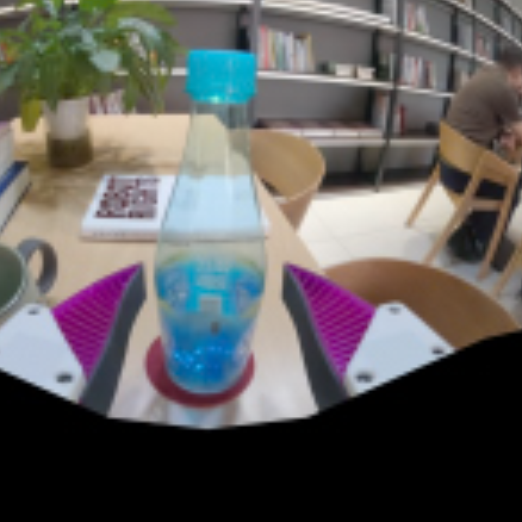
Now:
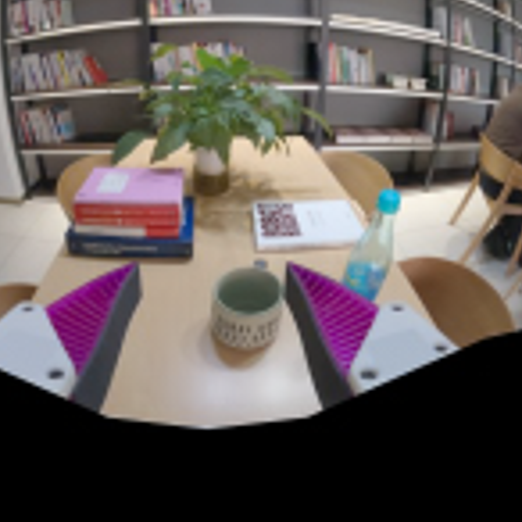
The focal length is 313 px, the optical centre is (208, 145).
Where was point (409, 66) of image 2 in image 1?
[355, 55]
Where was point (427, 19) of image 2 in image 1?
[376, 6]
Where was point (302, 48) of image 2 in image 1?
[232, 33]
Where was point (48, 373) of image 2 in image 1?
on the gripper
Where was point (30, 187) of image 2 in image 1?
out of view
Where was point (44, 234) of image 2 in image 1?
out of view
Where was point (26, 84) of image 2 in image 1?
out of view
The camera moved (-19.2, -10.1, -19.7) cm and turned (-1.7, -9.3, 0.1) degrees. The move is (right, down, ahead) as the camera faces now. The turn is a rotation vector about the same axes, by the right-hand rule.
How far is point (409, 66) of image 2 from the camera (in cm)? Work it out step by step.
Same point in image 1: (355, 55)
Lens distortion: too large to triangulate
Estimated depth ≈ 206.3 cm
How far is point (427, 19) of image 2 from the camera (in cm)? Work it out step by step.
Same point in image 1: (376, 6)
Lens distortion: too large to triangulate
Estimated depth ≈ 189.8 cm
